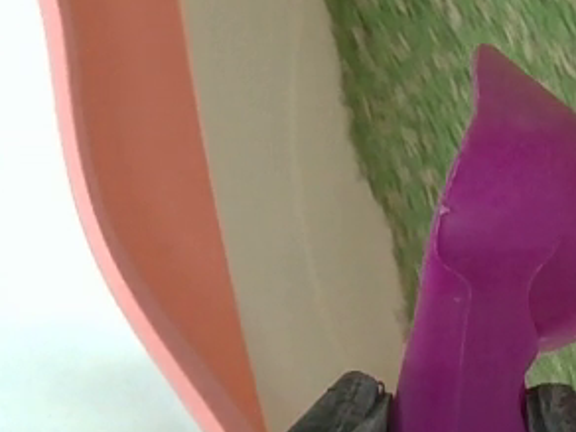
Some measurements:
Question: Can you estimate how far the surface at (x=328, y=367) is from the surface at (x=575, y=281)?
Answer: roughly 20.5 cm

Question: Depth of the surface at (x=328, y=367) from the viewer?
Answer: roughly 35.9 cm

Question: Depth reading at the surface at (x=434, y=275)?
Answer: roughly 15.8 cm

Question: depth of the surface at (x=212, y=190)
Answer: roughly 33.2 cm

